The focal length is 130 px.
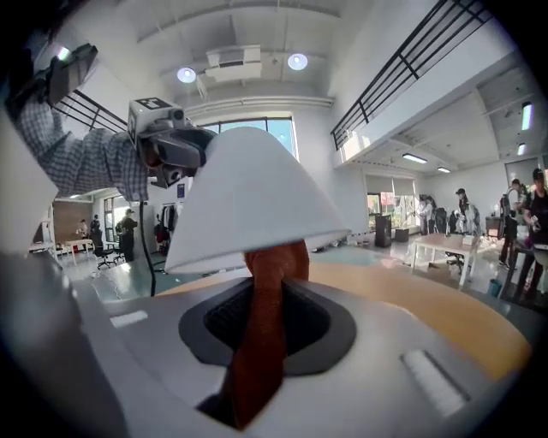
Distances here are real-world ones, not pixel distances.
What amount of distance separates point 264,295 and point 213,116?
494.9 cm

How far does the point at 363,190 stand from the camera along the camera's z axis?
134.19 inches

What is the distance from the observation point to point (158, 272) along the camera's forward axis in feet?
6.256

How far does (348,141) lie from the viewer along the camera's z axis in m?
2.668

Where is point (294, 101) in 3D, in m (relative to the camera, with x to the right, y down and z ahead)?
(0.690, -3.519, 3.206)

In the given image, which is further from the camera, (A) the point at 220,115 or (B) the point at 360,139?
(A) the point at 220,115

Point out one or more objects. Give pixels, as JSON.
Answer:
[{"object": "lampshade", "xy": [247, 198]}, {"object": "rust-red cloth", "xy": [261, 342]}]

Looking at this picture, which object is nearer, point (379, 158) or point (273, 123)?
point (379, 158)

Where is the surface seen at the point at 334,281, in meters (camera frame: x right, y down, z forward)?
(0.215, 0.229, 0.392)

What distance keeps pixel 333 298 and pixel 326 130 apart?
4608 mm

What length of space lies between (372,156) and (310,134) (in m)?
1.845

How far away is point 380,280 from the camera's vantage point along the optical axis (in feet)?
1.119

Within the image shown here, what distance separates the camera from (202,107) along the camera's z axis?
10.137ft

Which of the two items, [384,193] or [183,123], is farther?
[384,193]

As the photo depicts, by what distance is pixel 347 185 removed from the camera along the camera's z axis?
11.258 feet

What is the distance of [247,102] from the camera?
3.170 meters

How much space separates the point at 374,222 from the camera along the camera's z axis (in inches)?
137.30

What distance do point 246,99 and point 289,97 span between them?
4.278 feet
